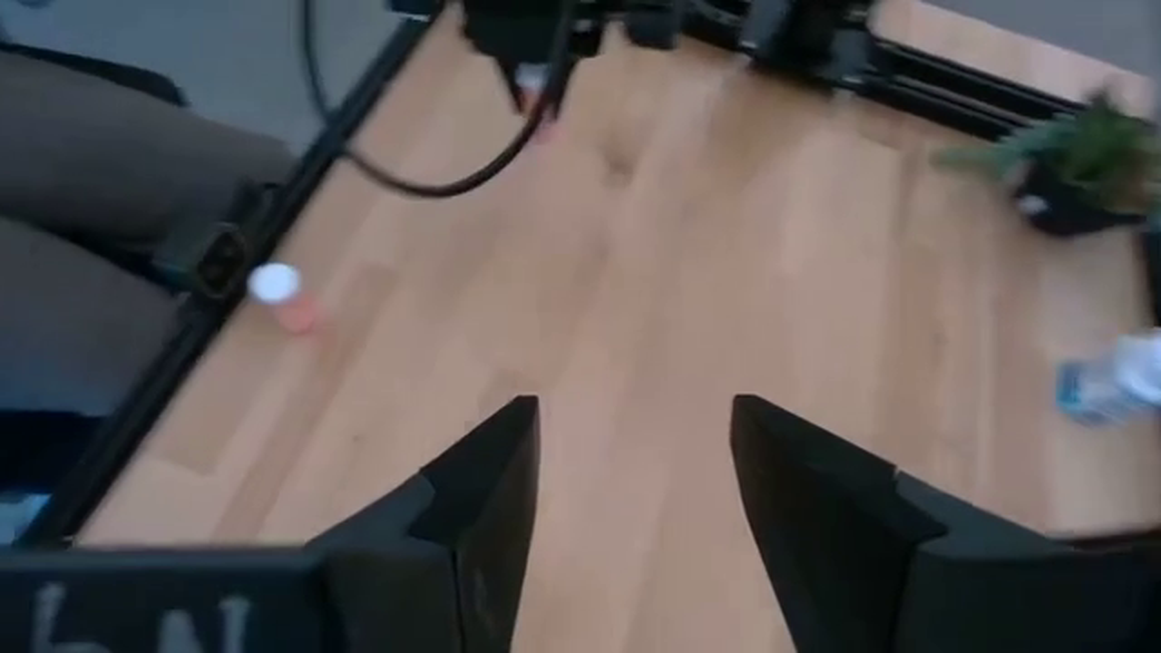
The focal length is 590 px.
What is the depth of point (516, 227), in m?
0.482
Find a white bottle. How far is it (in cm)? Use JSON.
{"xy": [1107, 387], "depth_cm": 43.3}
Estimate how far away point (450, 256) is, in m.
0.462
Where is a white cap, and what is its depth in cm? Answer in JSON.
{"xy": [276, 280], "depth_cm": 36.8}
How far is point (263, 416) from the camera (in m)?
0.393
